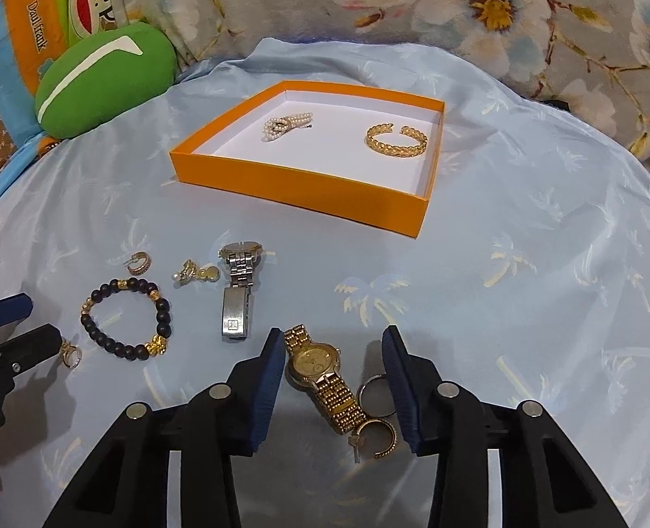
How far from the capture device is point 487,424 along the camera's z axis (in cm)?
6.2

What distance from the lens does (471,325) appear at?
0.137 meters

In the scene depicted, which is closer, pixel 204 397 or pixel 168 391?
pixel 204 397

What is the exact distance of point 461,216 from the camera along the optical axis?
191mm

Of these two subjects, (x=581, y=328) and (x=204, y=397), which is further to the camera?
(x=581, y=328)

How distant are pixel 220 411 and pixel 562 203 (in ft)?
0.977

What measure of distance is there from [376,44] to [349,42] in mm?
45

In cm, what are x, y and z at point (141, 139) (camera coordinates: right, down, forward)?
(-24.4, -16.4, 30.0)

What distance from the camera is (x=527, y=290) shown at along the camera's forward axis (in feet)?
0.485

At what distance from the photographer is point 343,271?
16.2cm

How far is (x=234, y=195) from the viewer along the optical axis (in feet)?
0.689

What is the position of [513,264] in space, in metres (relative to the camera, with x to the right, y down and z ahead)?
(0.123, 0.000, 0.161)

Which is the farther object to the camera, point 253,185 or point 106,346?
point 253,185

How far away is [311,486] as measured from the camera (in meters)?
0.091

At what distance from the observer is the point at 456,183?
0.705 ft

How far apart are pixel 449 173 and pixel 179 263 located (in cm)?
21.9

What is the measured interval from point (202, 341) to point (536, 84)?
0.555 meters

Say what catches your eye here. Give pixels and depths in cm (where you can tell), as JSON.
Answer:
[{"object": "small pearl earring", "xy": [195, 273], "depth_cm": 15.9}, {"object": "pearl brooch", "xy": [284, 124], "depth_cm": 27.5}, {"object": "gold watch", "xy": [322, 379], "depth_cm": 11.5}, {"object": "silver watch", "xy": [237, 290], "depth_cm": 13.9}, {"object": "gold bangle", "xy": [397, 140]}, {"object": "light blue cloth", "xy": [544, 250], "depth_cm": 16.7}]
